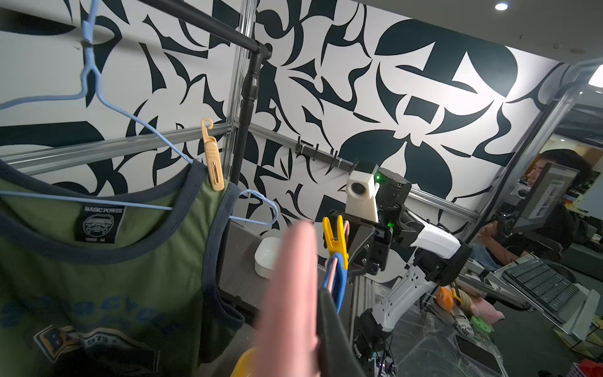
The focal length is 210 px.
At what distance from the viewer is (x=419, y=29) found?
0.64m

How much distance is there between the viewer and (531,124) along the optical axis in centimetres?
64.9

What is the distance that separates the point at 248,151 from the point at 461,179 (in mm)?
822

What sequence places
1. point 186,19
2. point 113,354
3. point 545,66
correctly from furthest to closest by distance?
1. point 545,66
2. point 113,354
3. point 186,19

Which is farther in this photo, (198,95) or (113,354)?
(198,95)

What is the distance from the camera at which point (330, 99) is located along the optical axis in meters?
0.76

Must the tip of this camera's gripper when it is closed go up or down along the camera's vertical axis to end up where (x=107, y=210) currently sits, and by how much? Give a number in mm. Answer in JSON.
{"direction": "up", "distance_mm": 20}

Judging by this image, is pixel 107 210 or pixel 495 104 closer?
pixel 107 210

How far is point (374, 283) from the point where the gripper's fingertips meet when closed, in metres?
0.98

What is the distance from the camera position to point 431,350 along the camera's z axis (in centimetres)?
74.5

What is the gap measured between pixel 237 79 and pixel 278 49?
0.19 m

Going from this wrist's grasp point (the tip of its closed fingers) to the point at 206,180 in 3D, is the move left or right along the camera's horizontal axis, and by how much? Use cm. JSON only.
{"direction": "left", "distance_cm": 11.9}

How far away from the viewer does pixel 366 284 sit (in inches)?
36.79

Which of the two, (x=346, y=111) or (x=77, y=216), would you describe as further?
(x=346, y=111)

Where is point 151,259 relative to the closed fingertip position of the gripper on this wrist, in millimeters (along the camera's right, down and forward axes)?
(-196, 41, 170)

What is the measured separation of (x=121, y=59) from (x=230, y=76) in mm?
378

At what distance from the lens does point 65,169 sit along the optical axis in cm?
44.6

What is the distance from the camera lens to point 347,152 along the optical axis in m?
0.81

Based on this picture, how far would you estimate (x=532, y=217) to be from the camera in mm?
625

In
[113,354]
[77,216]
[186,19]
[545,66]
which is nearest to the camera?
[77,216]

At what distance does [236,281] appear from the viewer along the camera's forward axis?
757 mm

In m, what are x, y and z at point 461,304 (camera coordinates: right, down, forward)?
(0.658, 0.493, 0.903)

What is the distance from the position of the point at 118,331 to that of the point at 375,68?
84.3 cm

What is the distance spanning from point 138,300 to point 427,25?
0.90 meters

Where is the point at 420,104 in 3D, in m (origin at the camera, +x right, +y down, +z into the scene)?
(0.377, -0.241, 0.704)

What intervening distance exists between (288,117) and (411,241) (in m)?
0.60

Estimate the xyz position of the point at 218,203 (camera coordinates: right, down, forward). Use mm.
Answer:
(-110, 25, 262)
